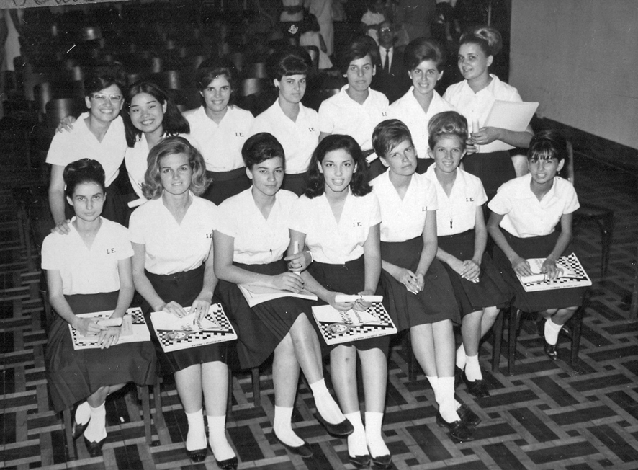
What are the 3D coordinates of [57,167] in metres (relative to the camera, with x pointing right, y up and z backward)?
(-1.47, 0.38, -4.11)

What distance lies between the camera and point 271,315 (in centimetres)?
348

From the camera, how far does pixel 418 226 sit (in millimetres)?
3828

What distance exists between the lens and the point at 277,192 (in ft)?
12.2

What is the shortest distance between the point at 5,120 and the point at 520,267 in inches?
261

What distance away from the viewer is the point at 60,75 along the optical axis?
636cm

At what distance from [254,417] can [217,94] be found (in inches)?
73.8

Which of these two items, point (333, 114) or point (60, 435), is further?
point (333, 114)

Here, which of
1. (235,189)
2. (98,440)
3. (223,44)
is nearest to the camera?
(98,440)

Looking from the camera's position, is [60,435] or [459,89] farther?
[459,89]

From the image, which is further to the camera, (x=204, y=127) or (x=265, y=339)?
(x=204, y=127)

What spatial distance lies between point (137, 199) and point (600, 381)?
2.71 m

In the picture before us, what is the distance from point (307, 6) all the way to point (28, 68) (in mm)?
2707

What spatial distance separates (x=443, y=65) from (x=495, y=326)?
162 cm

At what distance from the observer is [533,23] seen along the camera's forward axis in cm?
865

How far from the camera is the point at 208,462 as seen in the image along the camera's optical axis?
10.8 ft

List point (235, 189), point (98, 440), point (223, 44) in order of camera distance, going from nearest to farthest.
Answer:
point (98, 440)
point (235, 189)
point (223, 44)

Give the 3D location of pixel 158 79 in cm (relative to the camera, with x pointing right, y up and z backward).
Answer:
(-135, 130, -615)

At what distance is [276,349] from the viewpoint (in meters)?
3.46

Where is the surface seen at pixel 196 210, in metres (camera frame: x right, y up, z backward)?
(-0.60, 0.12, -3.61)

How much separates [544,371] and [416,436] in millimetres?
970

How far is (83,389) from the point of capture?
10.7 feet

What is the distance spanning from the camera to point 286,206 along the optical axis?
3688 millimetres
